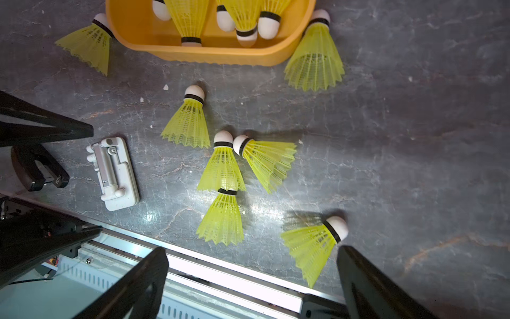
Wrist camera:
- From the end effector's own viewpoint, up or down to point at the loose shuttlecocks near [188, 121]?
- up
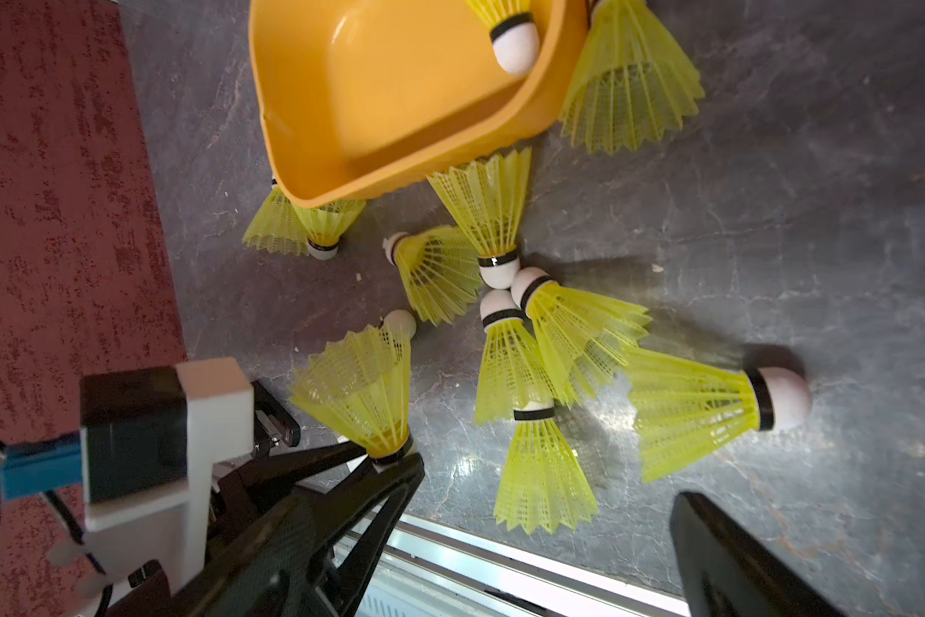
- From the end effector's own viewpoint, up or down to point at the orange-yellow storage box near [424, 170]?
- up
